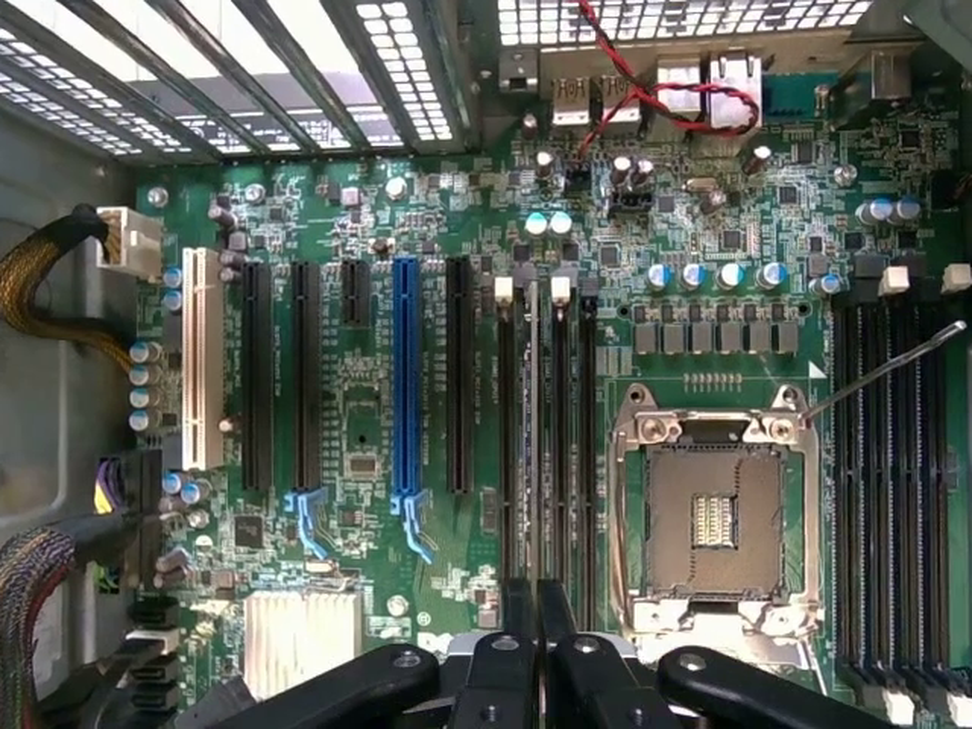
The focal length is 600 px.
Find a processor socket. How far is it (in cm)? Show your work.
Location: (714, 518)
Opposite edges: (609, 523), (819, 523)
Apparent span = 819 - 609 = 210 px
Actual span ≈ 7.8 cm
Depth = focal length × actual span / apparent span = 600 × 7.8 / 210 = 22.3 cm
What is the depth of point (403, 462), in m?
0.227
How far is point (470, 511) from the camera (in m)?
0.234
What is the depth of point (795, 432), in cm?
21.9
